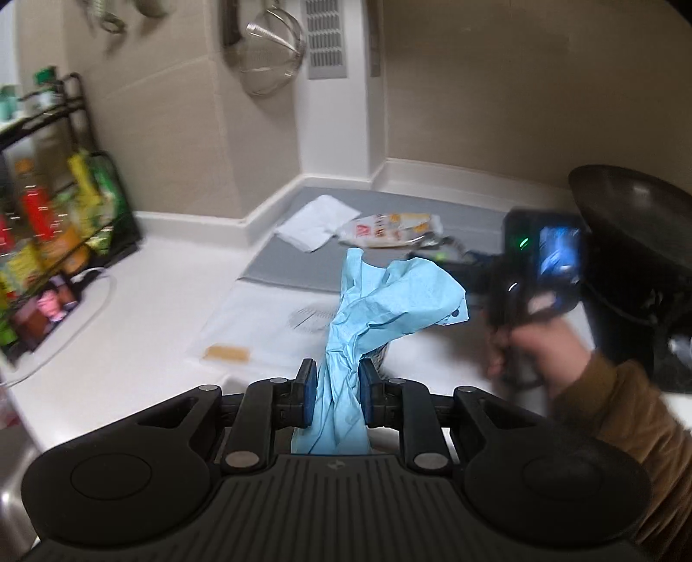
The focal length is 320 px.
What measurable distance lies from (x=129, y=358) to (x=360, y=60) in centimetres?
62.9

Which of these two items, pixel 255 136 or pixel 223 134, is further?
pixel 255 136

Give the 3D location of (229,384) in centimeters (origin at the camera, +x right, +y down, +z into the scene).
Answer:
(-13.1, 11.4, 35.1)

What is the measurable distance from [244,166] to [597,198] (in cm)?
59.0

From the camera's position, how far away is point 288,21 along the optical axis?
390 millimetres

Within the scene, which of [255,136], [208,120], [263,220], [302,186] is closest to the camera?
[208,120]

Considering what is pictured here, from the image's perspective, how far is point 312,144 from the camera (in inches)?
24.76

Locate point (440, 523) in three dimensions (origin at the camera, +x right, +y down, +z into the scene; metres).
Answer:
(0.017, 0.040, 0.042)

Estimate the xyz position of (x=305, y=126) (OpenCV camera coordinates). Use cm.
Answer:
(-7.3, -33.6, 60.8)

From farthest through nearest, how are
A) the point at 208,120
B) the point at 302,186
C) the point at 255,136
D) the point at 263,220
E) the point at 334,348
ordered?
the point at 302,186 > the point at 263,220 > the point at 255,136 > the point at 208,120 > the point at 334,348

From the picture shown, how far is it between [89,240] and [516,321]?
2.383 feet

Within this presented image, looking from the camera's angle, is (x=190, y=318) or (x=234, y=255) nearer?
(x=190, y=318)

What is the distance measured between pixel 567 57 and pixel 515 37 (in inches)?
4.86

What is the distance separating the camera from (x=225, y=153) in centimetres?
44.7

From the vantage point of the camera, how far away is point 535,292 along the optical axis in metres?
0.216

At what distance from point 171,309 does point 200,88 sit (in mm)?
344

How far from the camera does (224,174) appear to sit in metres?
0.475

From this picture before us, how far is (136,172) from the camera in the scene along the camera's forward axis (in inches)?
21.12

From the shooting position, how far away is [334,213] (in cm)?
59.3

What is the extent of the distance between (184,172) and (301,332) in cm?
36.7

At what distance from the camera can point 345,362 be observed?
135 millimetres

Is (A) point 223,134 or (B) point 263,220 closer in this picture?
(A) point 223,134

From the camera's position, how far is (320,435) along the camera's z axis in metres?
0.116
